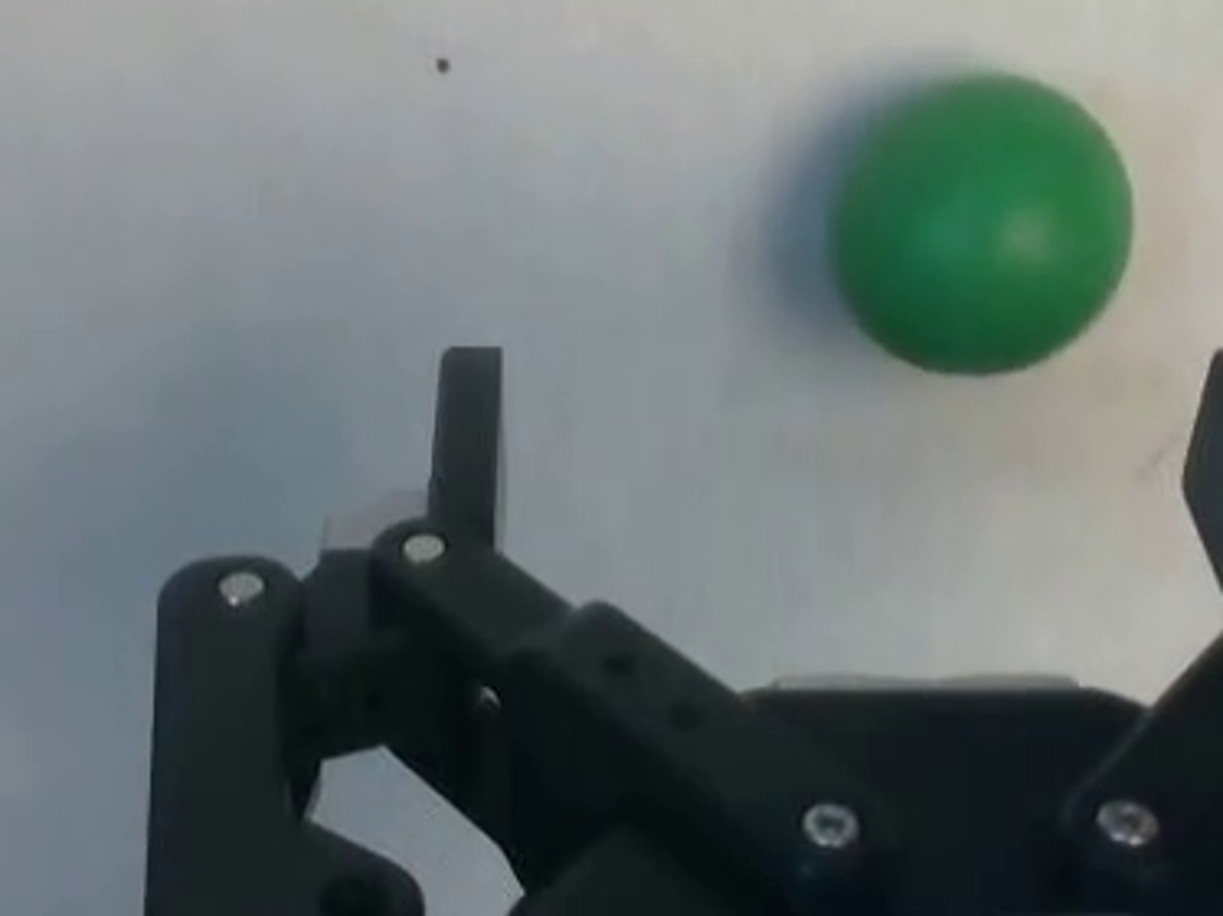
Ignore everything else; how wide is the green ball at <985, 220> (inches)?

I'd say 1.7 inches.

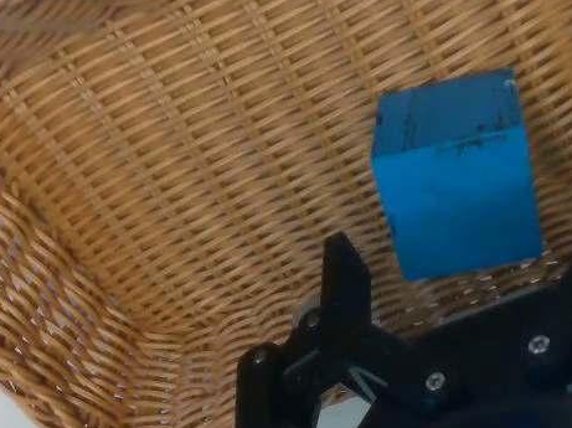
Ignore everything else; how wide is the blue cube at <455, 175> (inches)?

I'd say 1.9 inches.

